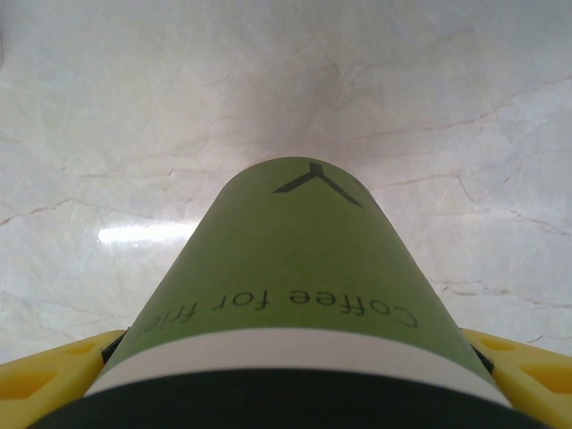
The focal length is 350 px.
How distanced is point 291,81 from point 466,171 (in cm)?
9.5

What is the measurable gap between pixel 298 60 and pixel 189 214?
9.7cm

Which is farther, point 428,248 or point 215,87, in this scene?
point 428,248

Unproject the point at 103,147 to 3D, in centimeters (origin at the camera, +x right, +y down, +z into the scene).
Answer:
(-9.0, -3.4, 17.5)

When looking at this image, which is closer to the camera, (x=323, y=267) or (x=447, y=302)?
(x=323, y=267)

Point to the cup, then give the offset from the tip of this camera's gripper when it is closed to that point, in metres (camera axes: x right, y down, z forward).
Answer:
(295, 268), offset (0.001, -0.025, -0.027)

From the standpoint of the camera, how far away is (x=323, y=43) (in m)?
0.148

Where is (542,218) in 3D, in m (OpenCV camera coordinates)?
(0.135, 0.001, 0.180)

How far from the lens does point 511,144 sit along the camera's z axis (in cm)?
16.3

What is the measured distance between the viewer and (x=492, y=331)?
0.218 m

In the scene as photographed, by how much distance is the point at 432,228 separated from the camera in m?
0.186

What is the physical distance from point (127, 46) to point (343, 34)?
9.4cm

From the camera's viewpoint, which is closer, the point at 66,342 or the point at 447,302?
the point at 447,302

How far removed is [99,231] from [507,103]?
0.711 ft

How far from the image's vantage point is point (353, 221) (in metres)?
0.085

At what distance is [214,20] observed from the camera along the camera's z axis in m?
0.146

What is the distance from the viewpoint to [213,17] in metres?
0.145

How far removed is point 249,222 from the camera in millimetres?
83
